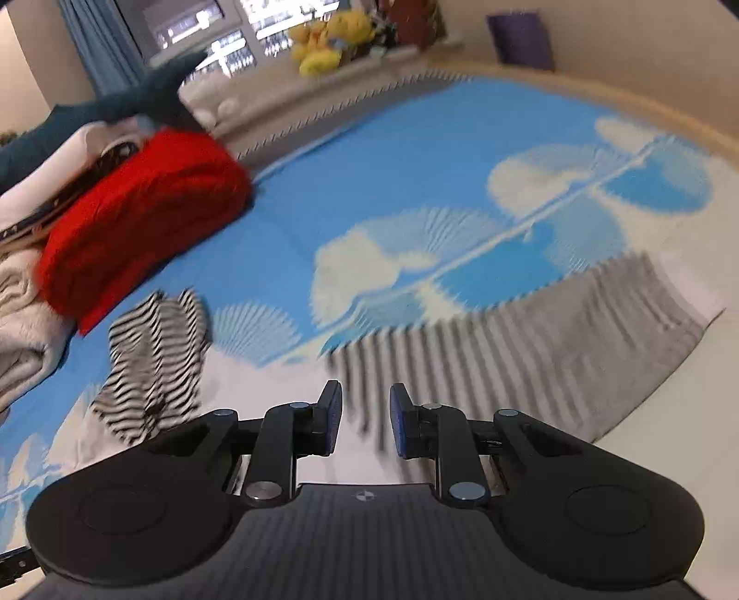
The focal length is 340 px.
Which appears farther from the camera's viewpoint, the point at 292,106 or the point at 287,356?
the point at 292,106

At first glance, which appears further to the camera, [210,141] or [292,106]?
[292,106]

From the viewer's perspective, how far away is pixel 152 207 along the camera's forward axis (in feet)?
1.94

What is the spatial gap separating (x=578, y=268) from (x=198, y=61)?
848 millimetres

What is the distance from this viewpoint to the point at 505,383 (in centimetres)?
27.7

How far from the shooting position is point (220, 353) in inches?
15.99

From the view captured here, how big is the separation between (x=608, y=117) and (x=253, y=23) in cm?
189.4

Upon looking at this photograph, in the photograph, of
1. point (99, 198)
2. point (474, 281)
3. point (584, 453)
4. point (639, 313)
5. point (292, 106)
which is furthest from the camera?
point (292, 106)

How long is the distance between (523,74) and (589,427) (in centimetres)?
97.6

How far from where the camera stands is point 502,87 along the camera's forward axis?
2.542ft

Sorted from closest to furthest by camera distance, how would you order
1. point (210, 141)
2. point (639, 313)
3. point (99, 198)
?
point (639, 313) → point (99, 198) → point (210, 141)

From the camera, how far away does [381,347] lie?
341 mm

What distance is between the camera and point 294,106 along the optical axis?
40.85 inches

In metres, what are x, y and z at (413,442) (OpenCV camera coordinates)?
(0.013, 0.037, 0.092)

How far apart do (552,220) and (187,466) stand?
455 mm

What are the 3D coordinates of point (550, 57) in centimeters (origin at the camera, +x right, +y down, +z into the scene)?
(67.3, -92.9, 87.4)

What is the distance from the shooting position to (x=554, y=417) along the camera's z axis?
0.789 feet

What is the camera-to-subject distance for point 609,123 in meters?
0.50

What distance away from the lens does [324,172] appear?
0.71 m

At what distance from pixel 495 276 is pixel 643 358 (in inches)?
7.28

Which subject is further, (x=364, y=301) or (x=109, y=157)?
(x=109, y=157)

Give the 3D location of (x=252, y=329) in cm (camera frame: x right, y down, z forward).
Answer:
(-15.3, 2.5, 44.5)

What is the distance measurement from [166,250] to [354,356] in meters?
0.59
